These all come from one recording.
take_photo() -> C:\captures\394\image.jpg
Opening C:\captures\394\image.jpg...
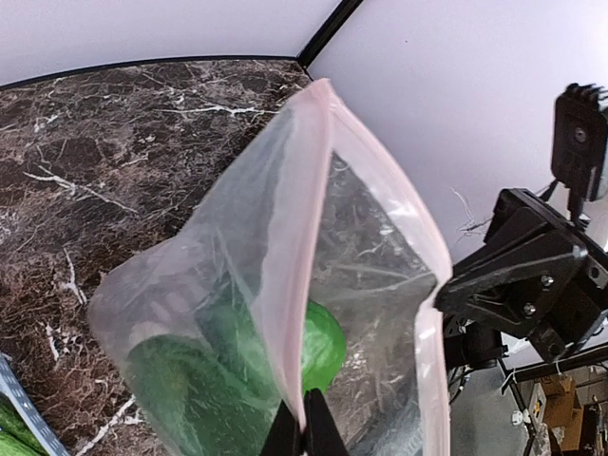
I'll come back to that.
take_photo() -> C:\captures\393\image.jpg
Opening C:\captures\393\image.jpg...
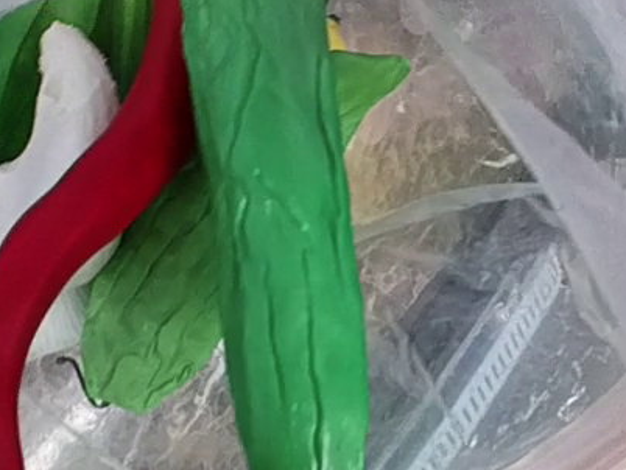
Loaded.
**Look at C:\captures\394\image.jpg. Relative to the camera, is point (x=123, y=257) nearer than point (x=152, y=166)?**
yes

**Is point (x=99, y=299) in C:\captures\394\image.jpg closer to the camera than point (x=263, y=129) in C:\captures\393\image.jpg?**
no

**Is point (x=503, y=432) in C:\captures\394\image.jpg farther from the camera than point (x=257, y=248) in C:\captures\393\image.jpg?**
yes

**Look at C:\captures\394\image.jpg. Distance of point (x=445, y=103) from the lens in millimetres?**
~624 mm

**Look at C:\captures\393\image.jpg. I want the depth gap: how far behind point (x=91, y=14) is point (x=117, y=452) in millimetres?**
~85 mm

